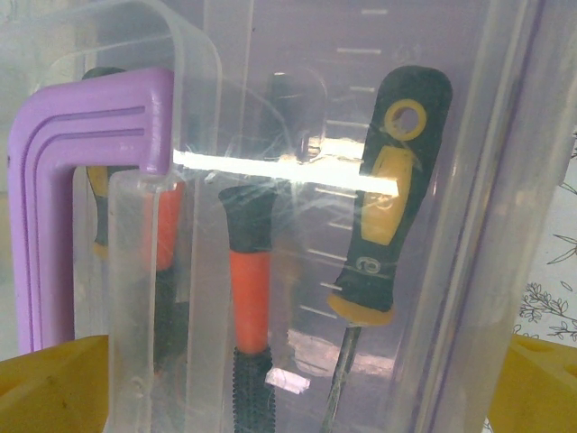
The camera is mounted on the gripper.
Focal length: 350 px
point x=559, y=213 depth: 5.9 inches.
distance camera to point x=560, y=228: 5.9 inches.
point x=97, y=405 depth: 3.3 inches.
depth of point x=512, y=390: 3.1 inches.
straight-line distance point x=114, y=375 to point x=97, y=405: 0.3 inches.
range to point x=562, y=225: 5.9 inches.
